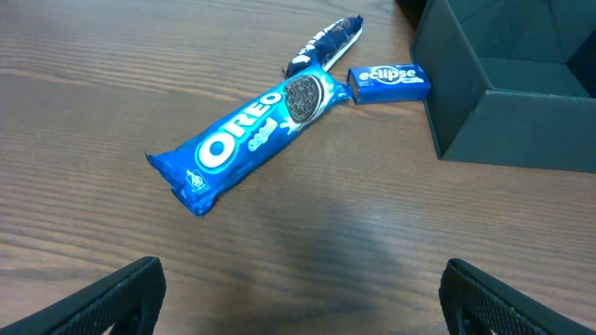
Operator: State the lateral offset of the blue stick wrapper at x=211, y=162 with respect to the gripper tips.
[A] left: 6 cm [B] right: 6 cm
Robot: A
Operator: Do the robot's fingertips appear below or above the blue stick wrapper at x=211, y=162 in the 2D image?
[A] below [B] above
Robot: A
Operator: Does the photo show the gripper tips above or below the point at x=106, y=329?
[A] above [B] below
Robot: A
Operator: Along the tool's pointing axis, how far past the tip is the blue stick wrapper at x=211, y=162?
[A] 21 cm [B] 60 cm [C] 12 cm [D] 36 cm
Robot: C
